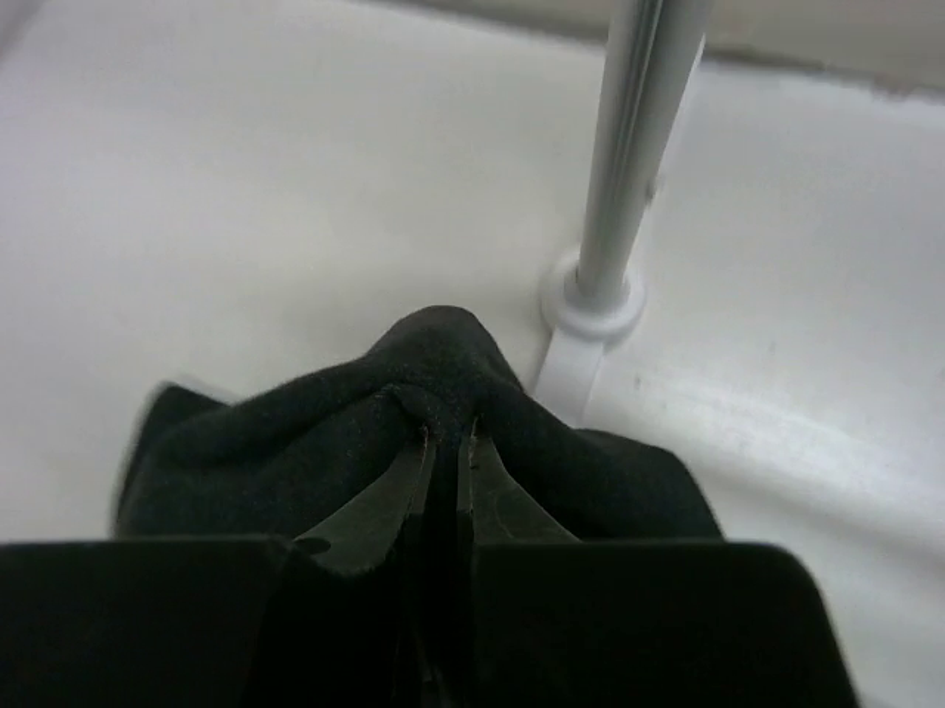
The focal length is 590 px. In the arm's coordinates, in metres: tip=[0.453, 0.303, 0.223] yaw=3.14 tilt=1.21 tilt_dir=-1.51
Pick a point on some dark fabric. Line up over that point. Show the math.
Dark fabric: at (251, 443)
Spot straight below the gripper: (529, 500)
Gap right in the image ~ -0.070 m
Gap up in the image ~ 0.004 m
Image right, in the arm's axes = (cos(yaw), sin(yaw)) = (cos(3.14), sin(3.14)) = (-1.000, 0.002)
Image up, in the arm's axes = (-sin(yaw), cos(yaw)) = (-0.002, -1.000)
Move = gap right * image right + gap up * image up = -0.070 * (-1.000, 0.002) + 0.004 * (-0.002, -1.000) = (0.070, -0.004) m
New position = tip + move = (0.453, 0.303) + (0.070, -0.004) = (0.523, 0.299) m
Distance to move = sqrt(0.070**2 + (-0.004)**2) = 0.070 m
Lined up before the move (within 0.02 m)? 0.070 >= 0.02, so no
